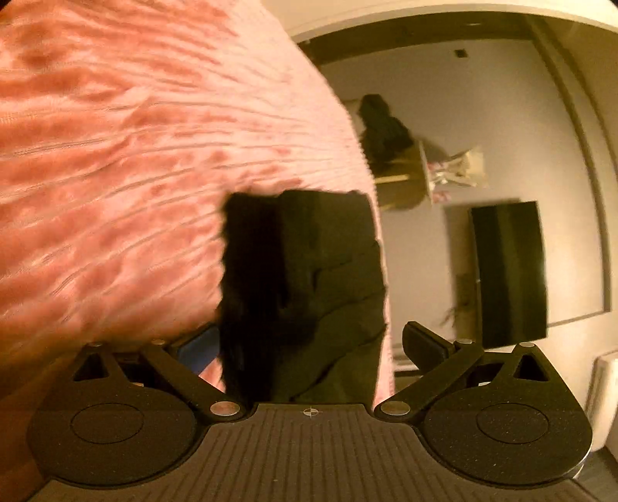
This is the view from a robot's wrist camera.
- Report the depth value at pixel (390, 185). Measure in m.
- 1.893 m
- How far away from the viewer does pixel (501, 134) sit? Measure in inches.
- 65.0 in
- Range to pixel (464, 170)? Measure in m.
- 1.525 m
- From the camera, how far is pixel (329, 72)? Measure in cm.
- 211.2 cm
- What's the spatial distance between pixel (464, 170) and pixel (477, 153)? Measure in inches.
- 6.7 in
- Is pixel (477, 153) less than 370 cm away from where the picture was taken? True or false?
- true
